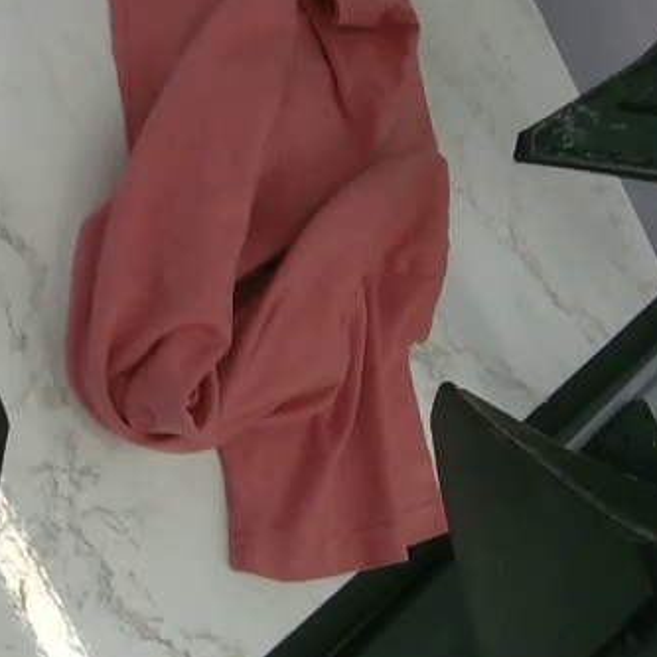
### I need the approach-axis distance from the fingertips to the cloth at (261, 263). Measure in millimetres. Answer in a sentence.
In the gripper's forward direction, the gap from the tips to the cloth measures 201 millimeters.

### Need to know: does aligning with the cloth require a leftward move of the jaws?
No.

